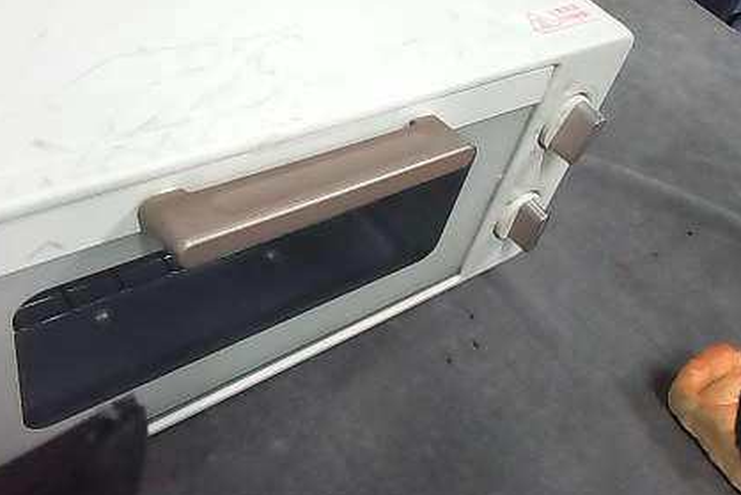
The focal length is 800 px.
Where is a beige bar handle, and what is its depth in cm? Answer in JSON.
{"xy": [220, 220], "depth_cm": 26.3}
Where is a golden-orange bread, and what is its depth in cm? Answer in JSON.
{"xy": [704, 391], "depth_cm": 50.0}
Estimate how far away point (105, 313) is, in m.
0.292
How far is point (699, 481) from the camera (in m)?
0.488
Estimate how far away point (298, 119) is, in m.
0.296
